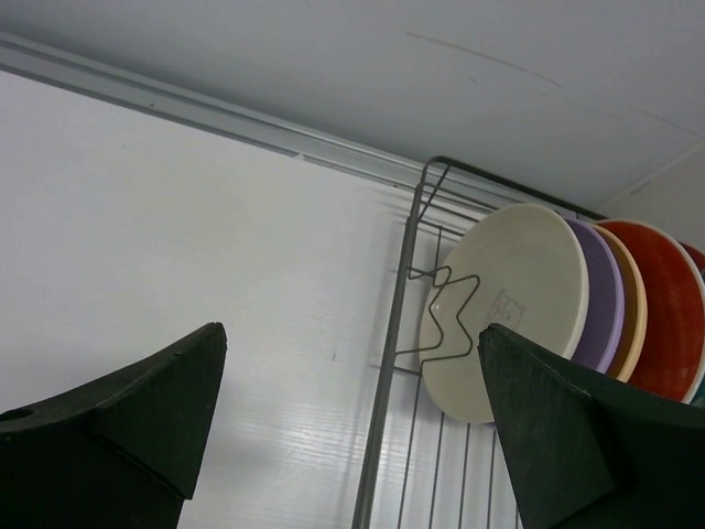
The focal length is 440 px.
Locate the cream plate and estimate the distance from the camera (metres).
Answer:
(518,298), 0.364 metres

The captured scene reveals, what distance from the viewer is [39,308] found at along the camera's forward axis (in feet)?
1.216

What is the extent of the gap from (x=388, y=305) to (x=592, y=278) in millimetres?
205

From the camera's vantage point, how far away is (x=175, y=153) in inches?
17.79

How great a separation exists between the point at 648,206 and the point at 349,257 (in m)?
0.391

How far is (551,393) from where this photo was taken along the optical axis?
0.313ft

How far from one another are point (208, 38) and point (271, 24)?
7.2 cm

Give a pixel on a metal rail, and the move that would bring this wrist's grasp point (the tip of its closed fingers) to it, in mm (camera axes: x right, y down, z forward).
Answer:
[220, 110], offset (-155, -201, 339)

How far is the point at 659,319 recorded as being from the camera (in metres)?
0.332

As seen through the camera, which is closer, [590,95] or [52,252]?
[52,252]

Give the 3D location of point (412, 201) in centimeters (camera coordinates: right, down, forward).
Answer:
(6.2, -8.2, 51.8)

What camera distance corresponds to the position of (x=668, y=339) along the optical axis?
0.321 meters

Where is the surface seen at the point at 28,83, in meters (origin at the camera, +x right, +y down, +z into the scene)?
(-0.333, -0.187, 0.429)

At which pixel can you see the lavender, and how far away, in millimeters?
(607, 298), 311 millimeters

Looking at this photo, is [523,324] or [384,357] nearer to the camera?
[523,324]

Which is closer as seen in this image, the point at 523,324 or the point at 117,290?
the point at 523,324

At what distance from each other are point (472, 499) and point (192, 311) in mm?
327

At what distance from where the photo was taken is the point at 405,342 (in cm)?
45.5

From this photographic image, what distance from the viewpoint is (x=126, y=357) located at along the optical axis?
37.8 centimetres

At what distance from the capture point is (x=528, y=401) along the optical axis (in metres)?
0.108
